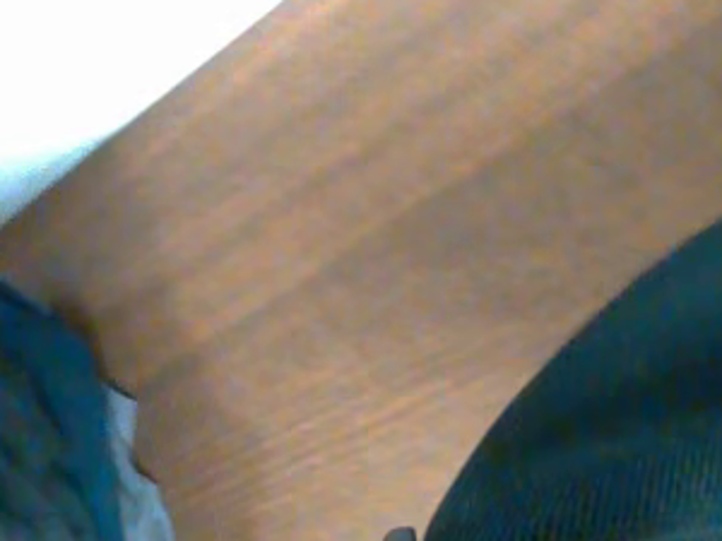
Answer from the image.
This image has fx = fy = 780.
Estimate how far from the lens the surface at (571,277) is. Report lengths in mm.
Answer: Approx. 350 millimeters
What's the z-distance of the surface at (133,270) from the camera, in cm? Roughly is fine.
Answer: Approx. 49 centimeters
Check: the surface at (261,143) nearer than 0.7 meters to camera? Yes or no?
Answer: Yes
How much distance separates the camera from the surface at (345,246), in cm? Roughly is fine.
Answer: Approx. 42 centimeters
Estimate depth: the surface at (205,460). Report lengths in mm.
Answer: Approx. 452 millimeters
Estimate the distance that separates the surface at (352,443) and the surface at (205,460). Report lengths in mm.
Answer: Approx. 98 millimeters
